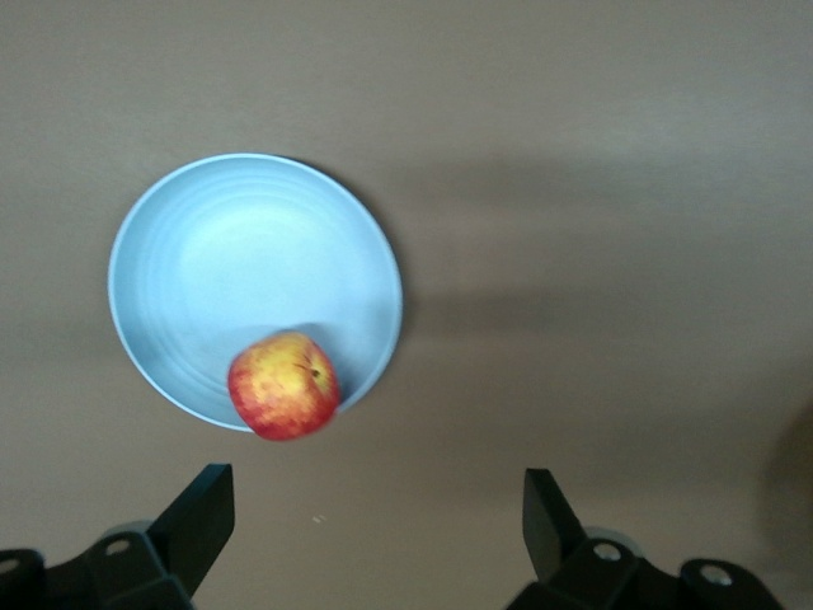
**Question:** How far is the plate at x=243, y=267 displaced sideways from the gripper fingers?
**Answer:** left 11.0 cm

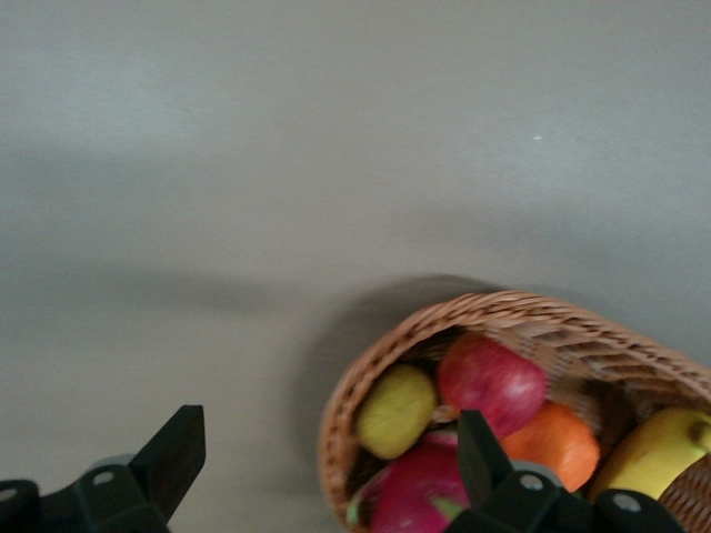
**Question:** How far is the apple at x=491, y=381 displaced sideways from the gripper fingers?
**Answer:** right 9.7 cm

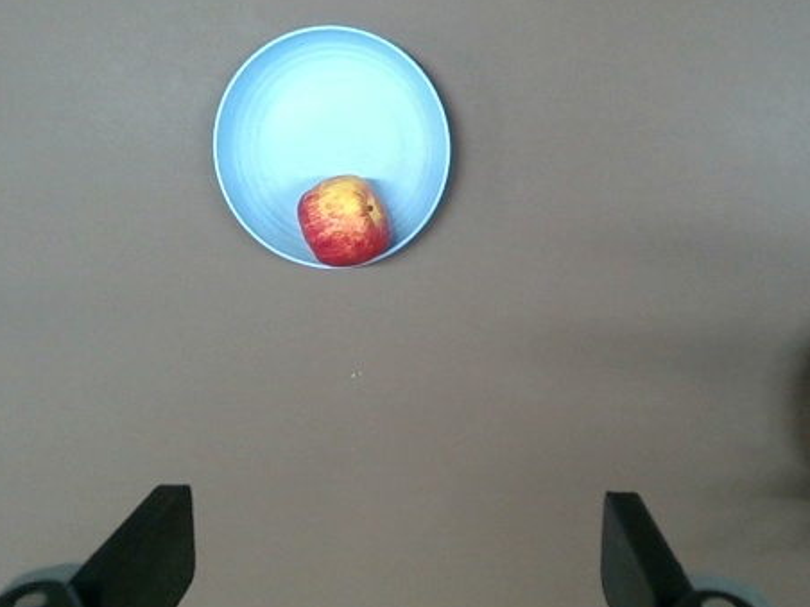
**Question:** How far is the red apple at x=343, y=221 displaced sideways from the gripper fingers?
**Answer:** left 6.7 cm

